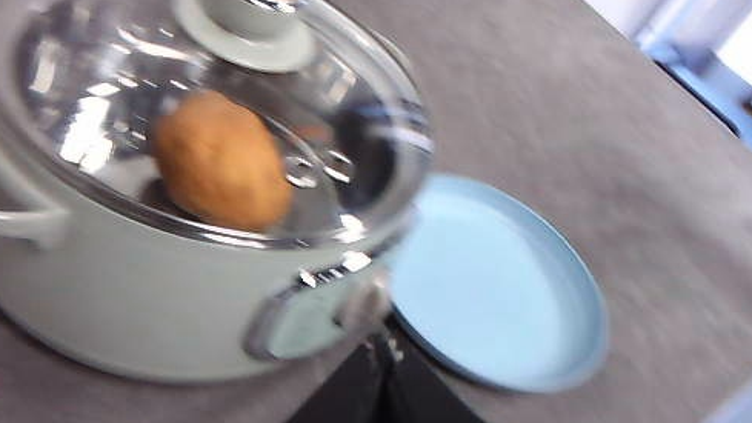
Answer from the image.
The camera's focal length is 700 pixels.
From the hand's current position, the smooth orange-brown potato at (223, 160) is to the left.
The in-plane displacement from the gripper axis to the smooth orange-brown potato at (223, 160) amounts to 0.085 m to the left and 0.031 m down.
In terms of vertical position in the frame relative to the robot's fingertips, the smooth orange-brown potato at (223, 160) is further up.
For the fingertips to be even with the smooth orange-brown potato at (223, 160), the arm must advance 0.242 m.
